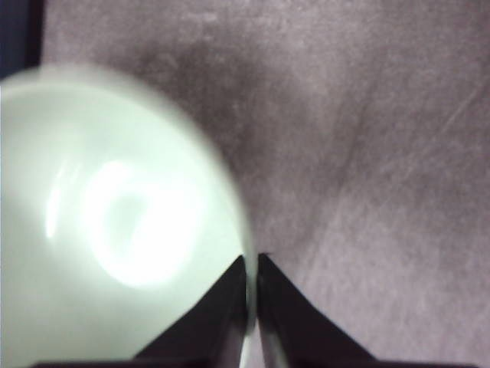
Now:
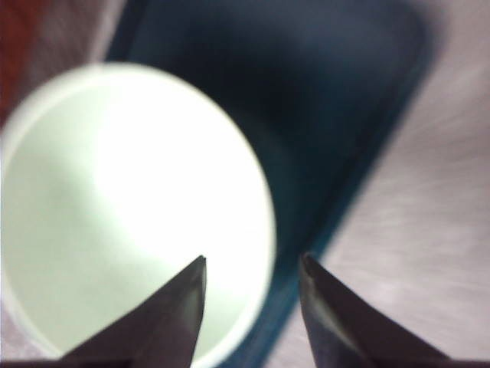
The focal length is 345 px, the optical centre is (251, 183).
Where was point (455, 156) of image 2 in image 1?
[100, 11]
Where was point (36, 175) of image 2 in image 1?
out of view
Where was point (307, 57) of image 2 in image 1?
out of view
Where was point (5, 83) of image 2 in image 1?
out of view
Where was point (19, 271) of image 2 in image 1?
out of view
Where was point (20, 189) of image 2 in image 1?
out of view
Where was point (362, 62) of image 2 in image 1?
out of view
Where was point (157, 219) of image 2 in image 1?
out of view
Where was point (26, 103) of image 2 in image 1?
out of view
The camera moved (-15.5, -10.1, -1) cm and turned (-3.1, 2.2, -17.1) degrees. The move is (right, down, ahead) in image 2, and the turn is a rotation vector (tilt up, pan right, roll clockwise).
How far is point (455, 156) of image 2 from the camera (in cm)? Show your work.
Same point in image 1: (100, 11)
Lens distortion: small
Without the rotation = (100, 11) rotated by (3.1, -2.2, 17.1) degrees = (142, -57)
Parallax in x = 142 - 455 = -313 px
Pixels from centre = 142 - 251 = -109 px
Depth = (focal length * move right - pixels from centre * move ahead) / parallax = (345 * (-15.5) - (-109) * (-1)) / (-313) = (-5347.5 - 109) / (-313) = -5456.5 / (-313) = 17.4 cm
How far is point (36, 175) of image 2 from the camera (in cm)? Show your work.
Same point in image 1: out of view, so can't triangulate
Estimated depth: about 16.6 cm
